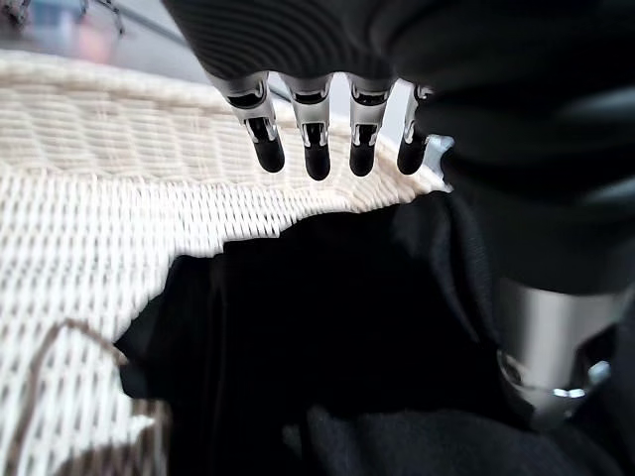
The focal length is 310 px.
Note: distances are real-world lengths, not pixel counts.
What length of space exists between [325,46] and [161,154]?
0.781 feet

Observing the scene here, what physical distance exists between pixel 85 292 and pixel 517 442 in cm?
22.4

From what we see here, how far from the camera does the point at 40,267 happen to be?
18.6 cm

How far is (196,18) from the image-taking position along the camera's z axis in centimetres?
6.4

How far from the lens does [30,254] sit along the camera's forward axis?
0.617 ft

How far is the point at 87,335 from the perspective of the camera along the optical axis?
0.171m

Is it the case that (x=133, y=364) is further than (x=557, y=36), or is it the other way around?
(x=133, y=364)

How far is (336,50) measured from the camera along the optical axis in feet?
0.221

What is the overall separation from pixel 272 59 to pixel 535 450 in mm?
134

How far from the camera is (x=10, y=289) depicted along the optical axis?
17.2 cm

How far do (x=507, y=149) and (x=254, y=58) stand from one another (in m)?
0.058

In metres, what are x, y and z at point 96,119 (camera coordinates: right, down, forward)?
(-0.167, -0.100, 0.229)

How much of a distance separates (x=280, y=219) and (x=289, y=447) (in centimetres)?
21.1

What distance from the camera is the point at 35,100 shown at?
0.684 feet

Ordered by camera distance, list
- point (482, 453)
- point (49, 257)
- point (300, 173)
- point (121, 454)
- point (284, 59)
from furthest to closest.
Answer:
point (300, 173)
point (49, 257)
point (121, 454)
point (482, 453)
point (284, 59)

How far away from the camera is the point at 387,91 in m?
0.118

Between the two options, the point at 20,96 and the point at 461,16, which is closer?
the point at 461,16

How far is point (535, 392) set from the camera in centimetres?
8.2

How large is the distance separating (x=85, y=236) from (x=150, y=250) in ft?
0.131

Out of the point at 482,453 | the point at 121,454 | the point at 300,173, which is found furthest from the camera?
the point at 300,173

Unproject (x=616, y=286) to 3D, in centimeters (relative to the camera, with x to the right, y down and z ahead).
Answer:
(5.4, 0.6, 5.7)

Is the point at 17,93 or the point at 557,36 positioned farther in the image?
the point at 17,93

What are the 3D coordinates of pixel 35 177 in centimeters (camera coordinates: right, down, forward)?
(-21.1, -5.8, 22.6)
